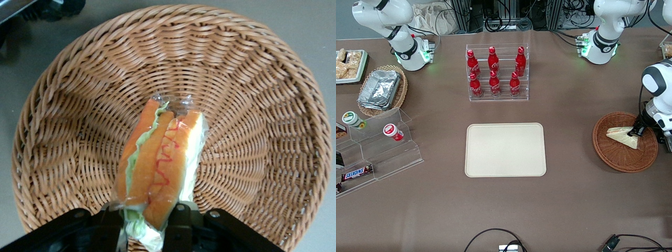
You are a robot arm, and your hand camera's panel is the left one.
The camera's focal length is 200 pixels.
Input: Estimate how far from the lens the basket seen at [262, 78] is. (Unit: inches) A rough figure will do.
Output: 8 inches
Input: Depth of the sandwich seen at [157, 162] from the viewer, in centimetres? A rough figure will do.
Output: 13 centimetres
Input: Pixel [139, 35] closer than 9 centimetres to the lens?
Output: no
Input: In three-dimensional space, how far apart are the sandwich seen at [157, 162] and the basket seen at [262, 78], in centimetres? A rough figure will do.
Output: 14 centimetres
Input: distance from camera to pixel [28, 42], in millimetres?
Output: 195 millimetres
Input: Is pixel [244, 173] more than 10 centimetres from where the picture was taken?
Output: yes
